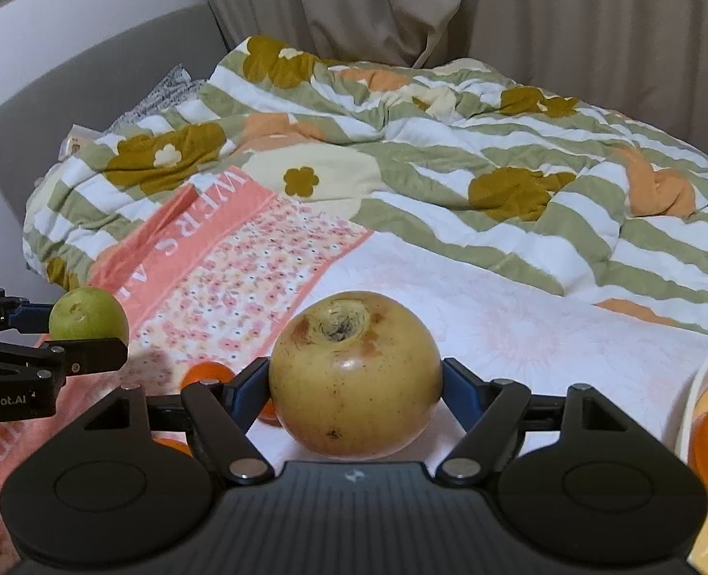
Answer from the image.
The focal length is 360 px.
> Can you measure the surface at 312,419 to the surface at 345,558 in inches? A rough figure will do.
About 3 in, straight-line.
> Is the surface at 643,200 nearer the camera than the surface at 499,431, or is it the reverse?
That would be the surface at 499,431.
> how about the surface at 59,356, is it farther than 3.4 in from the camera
yes
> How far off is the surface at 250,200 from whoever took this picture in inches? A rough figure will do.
14 in, roughly.
